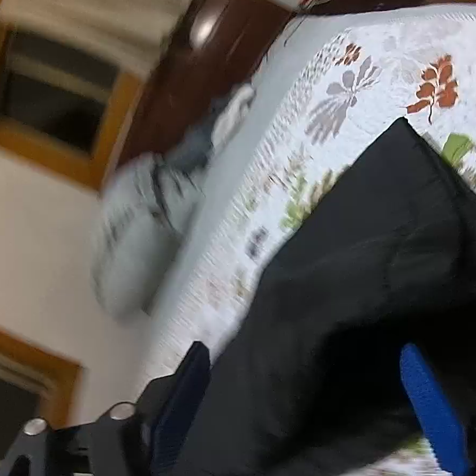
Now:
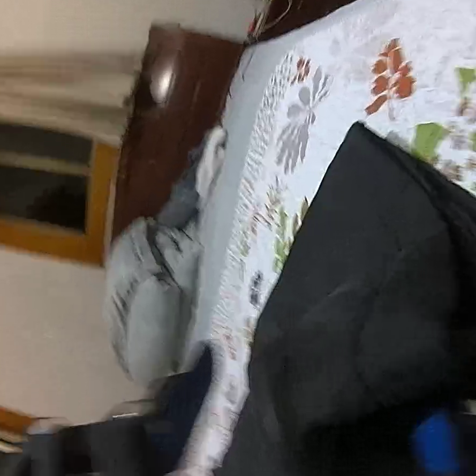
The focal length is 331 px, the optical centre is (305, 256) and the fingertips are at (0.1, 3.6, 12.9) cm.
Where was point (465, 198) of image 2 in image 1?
out of view
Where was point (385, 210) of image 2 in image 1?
[408, 193]
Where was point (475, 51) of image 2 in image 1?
out of view
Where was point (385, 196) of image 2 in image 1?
[410, 182]
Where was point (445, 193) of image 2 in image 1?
[462, 193]
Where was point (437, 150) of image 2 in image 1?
[463, 158]
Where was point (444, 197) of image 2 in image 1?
[461, 196]
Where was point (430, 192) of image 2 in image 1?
[451, 189]
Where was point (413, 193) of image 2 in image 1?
[438, 187]
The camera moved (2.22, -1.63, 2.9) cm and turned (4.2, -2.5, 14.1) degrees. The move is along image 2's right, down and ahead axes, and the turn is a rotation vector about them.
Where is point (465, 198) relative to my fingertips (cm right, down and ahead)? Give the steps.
Same point in image 1: out of view, so can't triangulate
Depth ≈ 13.9 cm
Right of the camera ≈ 7.4 cm
Down from the camera ≈ -2.7 cm
Offset = (right, down, depth) - fingertips = (7.4, -2.7, 13.9) - (0.1, 3.6, 12.9) = (7.3, -6.3, 1.0) cm
Between the fingers? no
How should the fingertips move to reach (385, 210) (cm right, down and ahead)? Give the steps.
Same point in image 1: (408, 193)
Lens distortion: too large to triangulate
Depth ≈ 17.9 cm
Right of the camera ≈ 4.5 cm
Down from the camera ≈ -2.6 cm
Offset = (right, down, depth) - fingertips = (4.5, -2.6, 17.9) - (0.1, 3.6, 12.9) = (4.4, -6.2, 5.0) cm
Between the fingers? no
